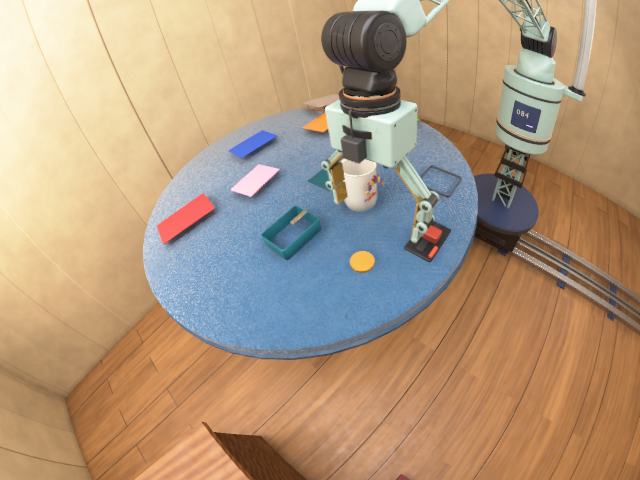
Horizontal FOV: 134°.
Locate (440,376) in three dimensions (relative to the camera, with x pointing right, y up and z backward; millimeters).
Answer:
(549, -622, -1053)

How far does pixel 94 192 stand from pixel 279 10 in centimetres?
148.7

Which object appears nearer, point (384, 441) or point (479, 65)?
point (384, 441)

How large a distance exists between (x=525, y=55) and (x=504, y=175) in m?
0.629

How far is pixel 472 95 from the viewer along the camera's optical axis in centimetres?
196.7

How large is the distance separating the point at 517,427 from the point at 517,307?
632 mm

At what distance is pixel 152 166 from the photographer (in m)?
1.222

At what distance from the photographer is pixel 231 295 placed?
2.189 ft

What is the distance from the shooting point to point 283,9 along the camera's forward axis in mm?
1265

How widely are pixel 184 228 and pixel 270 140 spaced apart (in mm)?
547

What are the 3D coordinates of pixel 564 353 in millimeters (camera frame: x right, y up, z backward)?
(1266, -588, -920)

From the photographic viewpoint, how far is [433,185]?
2.635 ft

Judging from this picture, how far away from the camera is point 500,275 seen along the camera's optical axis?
1.305m

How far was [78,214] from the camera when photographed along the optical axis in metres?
0.990

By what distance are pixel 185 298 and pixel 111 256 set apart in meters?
0.969

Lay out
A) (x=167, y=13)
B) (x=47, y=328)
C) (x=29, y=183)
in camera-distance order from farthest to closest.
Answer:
1. (x=47, y=328)
2. (x=167, y=13)
3. (x=29, y=183)

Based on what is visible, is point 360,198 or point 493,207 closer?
point 360,198

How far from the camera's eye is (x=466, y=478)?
0.713m

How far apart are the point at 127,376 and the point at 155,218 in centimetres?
112.0

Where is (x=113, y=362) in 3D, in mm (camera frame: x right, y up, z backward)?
(-1378, -817, -1324)

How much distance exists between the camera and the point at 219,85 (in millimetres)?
1282

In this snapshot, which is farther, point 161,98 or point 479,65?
point 479,65

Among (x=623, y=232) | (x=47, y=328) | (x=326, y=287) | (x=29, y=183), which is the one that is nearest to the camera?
(x=326, y=287)
